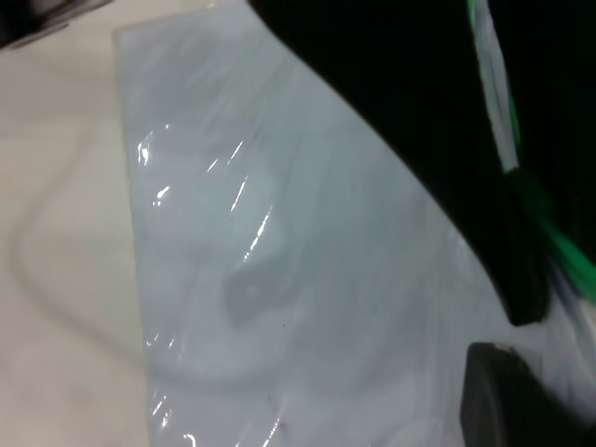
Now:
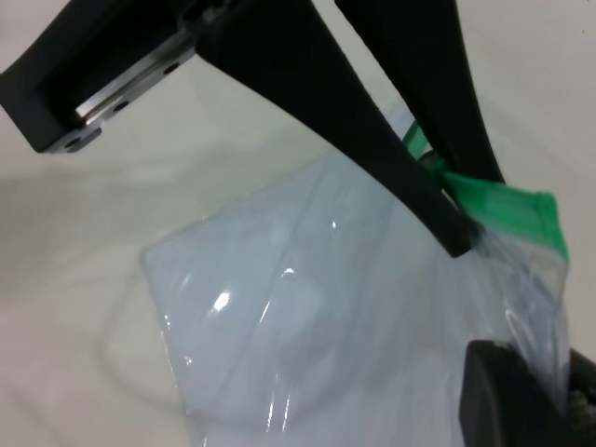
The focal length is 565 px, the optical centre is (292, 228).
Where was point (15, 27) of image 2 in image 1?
out of view
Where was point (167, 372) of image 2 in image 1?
[136, 260]
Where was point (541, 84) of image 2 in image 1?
out of view
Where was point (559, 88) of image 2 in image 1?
out of view
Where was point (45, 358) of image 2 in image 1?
out of view
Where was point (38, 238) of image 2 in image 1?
out of view
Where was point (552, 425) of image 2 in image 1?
on the gripper
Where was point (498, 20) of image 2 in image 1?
out of view
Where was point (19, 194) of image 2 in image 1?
out of view
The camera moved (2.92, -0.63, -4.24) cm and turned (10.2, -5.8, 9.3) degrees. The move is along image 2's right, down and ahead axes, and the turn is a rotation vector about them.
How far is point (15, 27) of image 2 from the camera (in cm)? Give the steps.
In image 1: out of view, so can't triangulate
Depth ≈ 55.1 cm
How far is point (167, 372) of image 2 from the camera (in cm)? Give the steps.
In image 1: (136, 260)
Lens distortion: small
With the camera's turn undone = (136, 260) rotated by (-10.2, 5.8, -9.3) degrees = (208, 382)
Shift in x = 208 - 167 = 41 px
Pixels from centre = 208 - 292 = -84 px
Depth = (focal length * move right - pixels from centre * move ahead) / shift = (565 * 2.92 - (-84) * (-4.24)) / 41 = (1649.8 - 356.16) / 41 = 1293.64 / 41 = 31.6 cm
